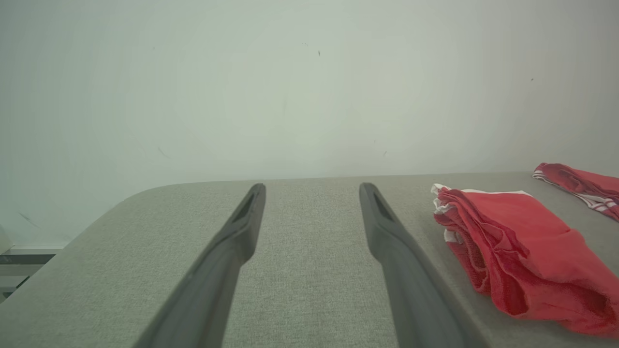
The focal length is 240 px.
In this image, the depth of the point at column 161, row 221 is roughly 361 mm.
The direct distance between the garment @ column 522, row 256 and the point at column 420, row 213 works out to 166 mm.
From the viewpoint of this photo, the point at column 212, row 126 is 593 mm away.
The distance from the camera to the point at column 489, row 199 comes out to 268 mm.
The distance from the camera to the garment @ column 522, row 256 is 187 mm.
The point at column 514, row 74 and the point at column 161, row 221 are 865 mm apart.
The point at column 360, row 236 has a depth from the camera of 309 mm.
